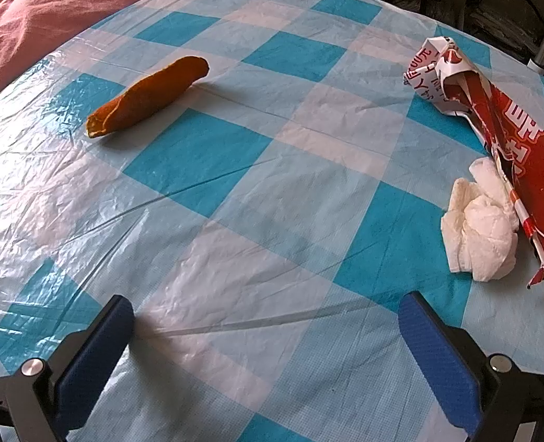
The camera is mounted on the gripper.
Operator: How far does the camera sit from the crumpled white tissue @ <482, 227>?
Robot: 109 mm
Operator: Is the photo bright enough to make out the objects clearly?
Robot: Yes, it's well lit
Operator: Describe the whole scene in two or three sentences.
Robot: A table is covered with a shiny, wrinkled blue and white checked covering. An elongated orange-brown item lies toward the upper left, while a red and white wrapper and a crumpled white item sit on the right. The dark tips of a gripper reach in from the bottom corners.
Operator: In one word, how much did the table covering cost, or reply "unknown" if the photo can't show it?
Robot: Unknown
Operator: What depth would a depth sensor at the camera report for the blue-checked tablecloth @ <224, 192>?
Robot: 135 mm
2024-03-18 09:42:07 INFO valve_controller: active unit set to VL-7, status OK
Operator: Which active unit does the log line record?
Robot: VL-7
